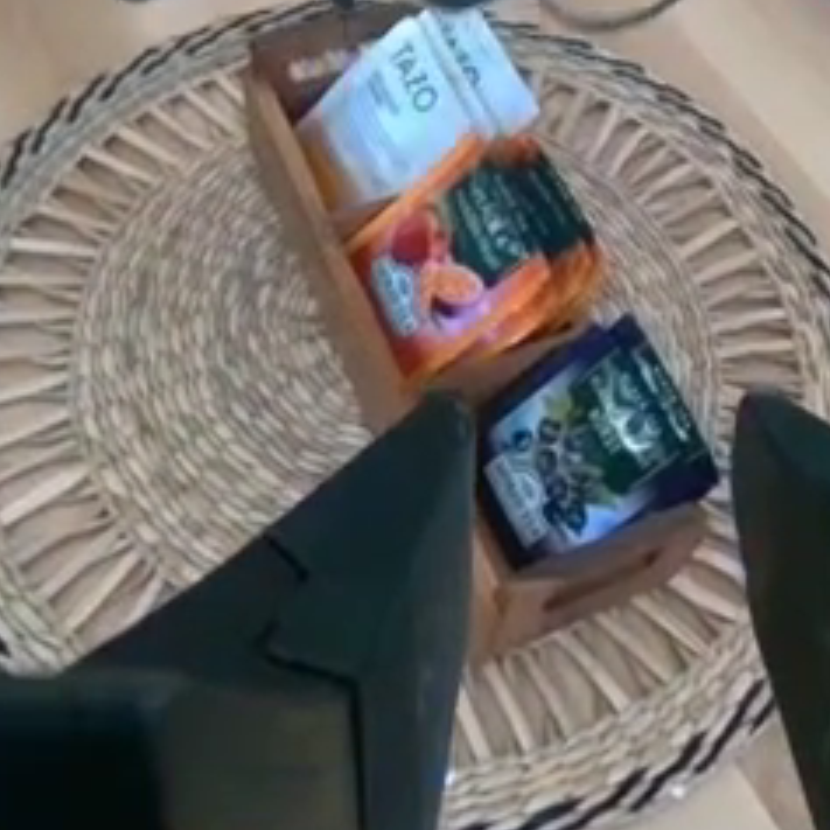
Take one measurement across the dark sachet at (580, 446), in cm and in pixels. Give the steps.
Actual span ≈ 6.3 cm
Edges: (538, 366), (624, 530)
Span in pixels = sqrt((624 - 538)^2 + (530 - 366)^2) = 185 px
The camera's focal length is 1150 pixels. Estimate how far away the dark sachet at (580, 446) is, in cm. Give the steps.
Depth = focal length * actual span / span in pixels = 1150 * 6.3 / 185 = 39.2 cm
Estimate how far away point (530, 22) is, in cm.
56.9
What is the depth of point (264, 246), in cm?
47.4
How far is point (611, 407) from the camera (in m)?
0.384
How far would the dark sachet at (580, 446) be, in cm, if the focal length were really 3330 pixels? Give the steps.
Depth = focal length * actual span / span in pixels = 3330 * 6.3 / 185 = 113.4 cm
